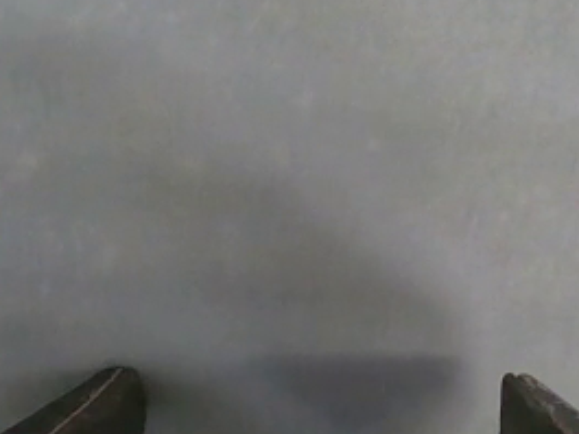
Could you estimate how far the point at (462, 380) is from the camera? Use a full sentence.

The point at (462, 380) appears at a camera distance of 165 millimetres.

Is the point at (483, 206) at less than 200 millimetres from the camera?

Yes

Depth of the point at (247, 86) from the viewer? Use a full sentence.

The range from the camera to the point at (247, 86) is 148 millimetres.

